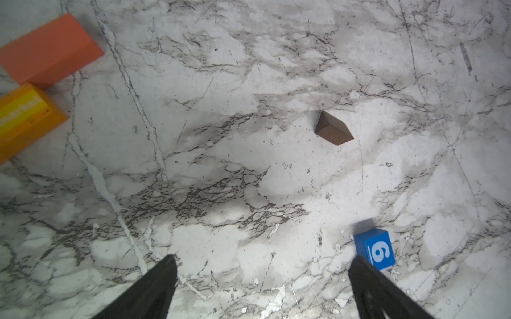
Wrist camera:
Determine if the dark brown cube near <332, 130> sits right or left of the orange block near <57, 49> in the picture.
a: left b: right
b

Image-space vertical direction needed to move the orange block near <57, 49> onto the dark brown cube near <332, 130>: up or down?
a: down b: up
a

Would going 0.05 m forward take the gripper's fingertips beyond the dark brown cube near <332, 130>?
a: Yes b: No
b

